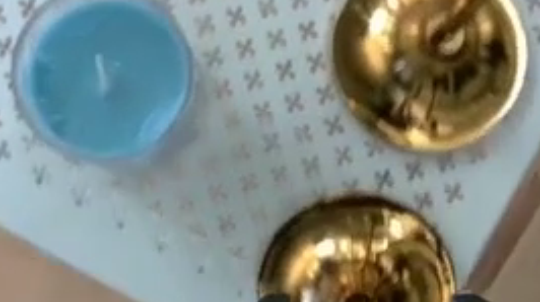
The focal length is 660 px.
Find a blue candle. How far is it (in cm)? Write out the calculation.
Pixel: (100, 57)
Endpoints: (15, 73), (193, 73)
Size in pixels = 193 - 15 = 178 px
Actual size ≈ 5.1 cm
Distance = focal length · actual size / size in pixels = 660 · 5.1 / 178 = 18.9 cm
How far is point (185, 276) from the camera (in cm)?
22.9
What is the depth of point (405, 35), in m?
0.215
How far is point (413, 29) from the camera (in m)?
0.214
